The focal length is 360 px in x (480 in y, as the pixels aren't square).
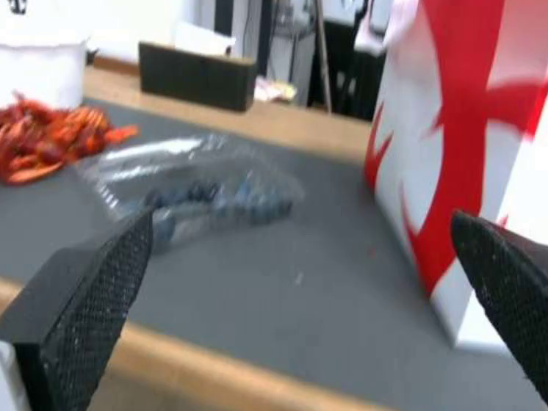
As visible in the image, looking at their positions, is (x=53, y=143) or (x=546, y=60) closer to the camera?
(x=546, y=60)

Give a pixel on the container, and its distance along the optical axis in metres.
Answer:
(197,188), 0.396 metres

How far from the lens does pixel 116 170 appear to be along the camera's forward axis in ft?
1.361

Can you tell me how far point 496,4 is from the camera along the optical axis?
0.827 ft

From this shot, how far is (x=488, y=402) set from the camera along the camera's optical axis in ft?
0.803

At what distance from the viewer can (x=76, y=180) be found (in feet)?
1.316

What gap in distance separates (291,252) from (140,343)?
0.162 m

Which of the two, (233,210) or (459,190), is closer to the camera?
(459,190)

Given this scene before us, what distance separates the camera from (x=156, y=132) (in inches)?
22.12

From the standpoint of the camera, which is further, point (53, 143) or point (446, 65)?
point (53, 143)

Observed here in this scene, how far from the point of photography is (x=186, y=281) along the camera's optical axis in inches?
11.75

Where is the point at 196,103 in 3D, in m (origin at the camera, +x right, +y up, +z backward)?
(-0.159, 0.155, -0.727)

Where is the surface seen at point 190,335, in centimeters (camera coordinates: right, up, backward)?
(-6.0, -7.0, -25.4)

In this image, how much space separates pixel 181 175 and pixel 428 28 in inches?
11.37

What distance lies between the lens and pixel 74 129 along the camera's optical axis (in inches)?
17.16

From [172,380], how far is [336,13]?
2609 millimetres

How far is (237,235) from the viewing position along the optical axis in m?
0.365

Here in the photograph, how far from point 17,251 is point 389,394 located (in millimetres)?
302
